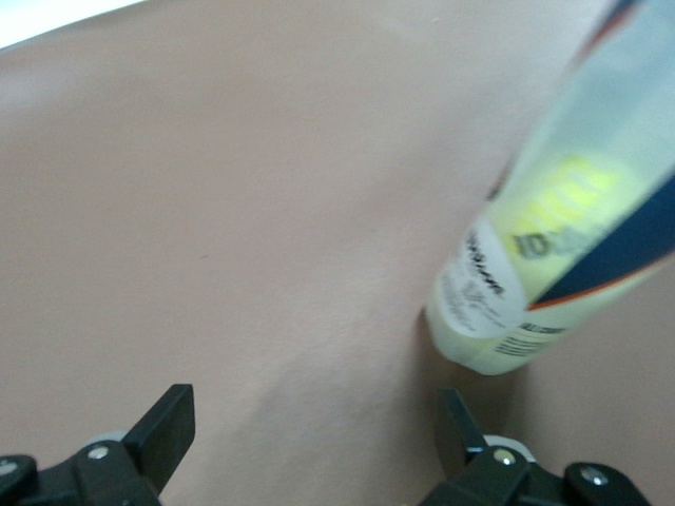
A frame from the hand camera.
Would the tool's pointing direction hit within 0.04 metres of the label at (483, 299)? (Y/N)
N.

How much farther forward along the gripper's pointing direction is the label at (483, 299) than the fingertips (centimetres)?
4.5 centimetres.

